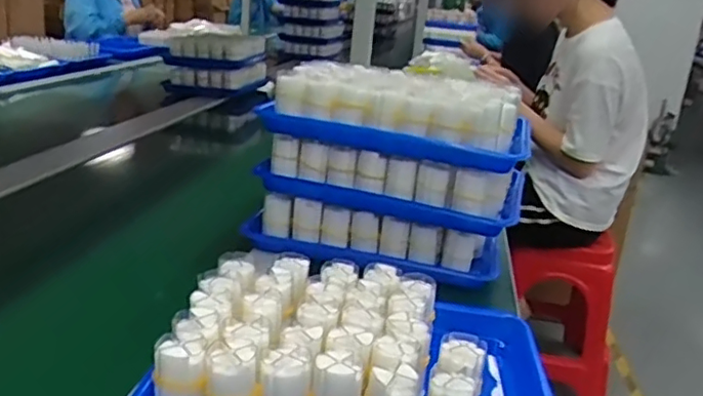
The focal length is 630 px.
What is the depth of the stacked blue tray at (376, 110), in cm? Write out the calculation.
Edges: (255, 108), (530, 150)
Real size: about 34.1 cm
Apparent size = sqrt((530 - 255)^2 + (150 - 108)^2) = 278 px
Depth = focal length * real size / apparent size = 630 * 34.1 / 278 = 77.3 cm
